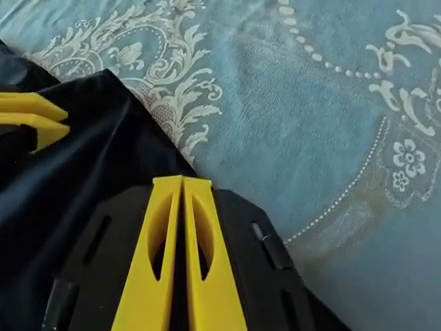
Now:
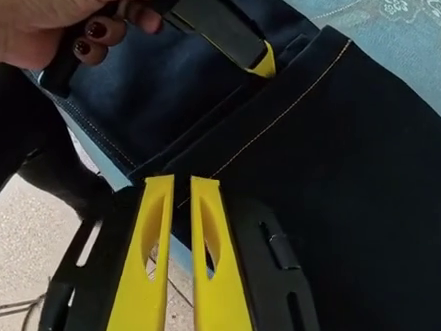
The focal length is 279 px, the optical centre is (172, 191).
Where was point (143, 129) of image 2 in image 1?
out of view
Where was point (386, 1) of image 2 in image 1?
[396, 164]
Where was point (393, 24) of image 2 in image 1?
[404, 214]
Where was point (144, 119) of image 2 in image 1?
out of view
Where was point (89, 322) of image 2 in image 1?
on the gripper
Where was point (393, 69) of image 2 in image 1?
[391, 304]
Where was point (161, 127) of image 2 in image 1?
out of view
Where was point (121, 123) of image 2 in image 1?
out of view
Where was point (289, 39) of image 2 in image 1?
hidden
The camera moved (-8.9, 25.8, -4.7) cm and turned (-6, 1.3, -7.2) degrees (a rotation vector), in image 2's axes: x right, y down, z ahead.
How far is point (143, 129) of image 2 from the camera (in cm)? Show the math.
In image 1: out of view, so can't triangulate
Depth ≈ 27.6 cm
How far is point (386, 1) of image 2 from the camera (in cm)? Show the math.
In image 1: (396, 164)
Lens distortion: too large to triangulate
Depth ≈ 28.4 cm
